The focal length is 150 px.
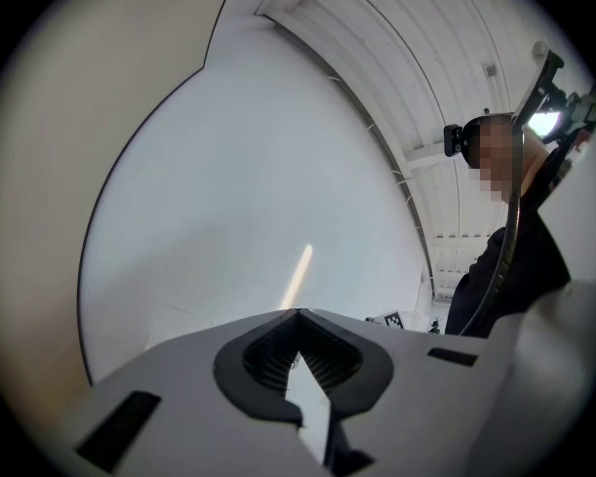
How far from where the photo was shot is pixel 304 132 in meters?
0.70

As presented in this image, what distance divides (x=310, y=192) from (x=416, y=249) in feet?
7.65

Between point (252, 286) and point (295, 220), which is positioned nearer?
point (252, 286)

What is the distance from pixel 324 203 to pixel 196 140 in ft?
2.06

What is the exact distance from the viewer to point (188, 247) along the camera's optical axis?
1.296ft

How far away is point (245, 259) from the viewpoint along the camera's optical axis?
50.6cm

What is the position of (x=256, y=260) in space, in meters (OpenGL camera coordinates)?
(-0.155, -0.083, -0.530)

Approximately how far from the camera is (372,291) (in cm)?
106.8

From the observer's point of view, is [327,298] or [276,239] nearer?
[276,239]

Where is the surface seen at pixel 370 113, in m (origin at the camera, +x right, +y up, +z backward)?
(0.668, 1.160, -1.045)

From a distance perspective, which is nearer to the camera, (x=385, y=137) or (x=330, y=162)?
(x=330, y=162)

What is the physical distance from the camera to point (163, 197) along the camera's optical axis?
34.6cm

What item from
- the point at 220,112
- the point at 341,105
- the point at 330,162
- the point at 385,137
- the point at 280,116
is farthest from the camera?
the point at 385,137

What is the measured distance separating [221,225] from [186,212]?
12.0 cm

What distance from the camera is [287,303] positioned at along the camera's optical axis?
60.1 centimetres

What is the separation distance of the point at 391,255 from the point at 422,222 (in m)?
1.19

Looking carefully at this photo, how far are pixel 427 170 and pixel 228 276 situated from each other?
2276 mm

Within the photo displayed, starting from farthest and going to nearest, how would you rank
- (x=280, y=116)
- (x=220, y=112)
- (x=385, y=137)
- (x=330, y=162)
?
1. (x=385, y=137)
2. (x=330, y=162)
3. (x=280, y=116)
4. (x=220, y=112)

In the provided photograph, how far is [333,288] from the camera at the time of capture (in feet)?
2.56

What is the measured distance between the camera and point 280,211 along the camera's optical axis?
600mm

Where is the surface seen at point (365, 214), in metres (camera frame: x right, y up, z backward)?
(0.492, 0.179, -1.019)

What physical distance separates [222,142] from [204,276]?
0.48 m

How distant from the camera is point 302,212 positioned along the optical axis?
2.206ft
